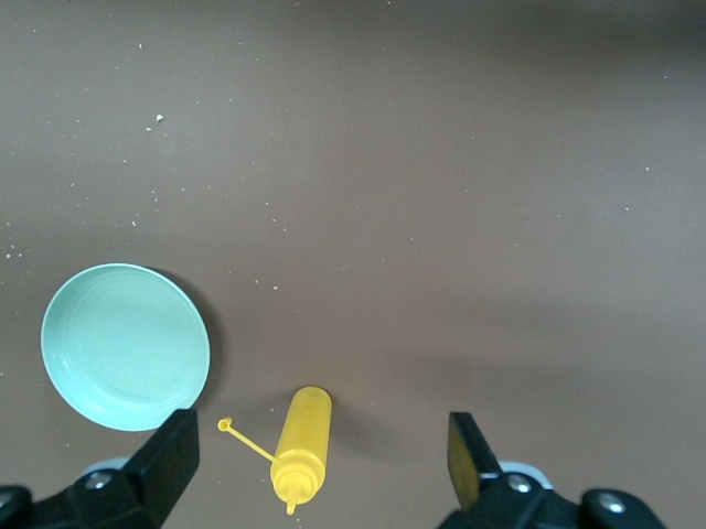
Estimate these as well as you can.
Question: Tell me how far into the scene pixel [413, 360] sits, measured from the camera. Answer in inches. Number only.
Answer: 19.4

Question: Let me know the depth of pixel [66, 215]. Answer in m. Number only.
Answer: 0.493

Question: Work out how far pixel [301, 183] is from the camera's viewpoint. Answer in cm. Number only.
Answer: 47.4

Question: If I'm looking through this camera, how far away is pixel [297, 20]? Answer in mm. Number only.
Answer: 451

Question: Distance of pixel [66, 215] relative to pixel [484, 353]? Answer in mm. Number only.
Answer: 509

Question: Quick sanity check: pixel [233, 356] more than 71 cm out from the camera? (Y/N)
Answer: N

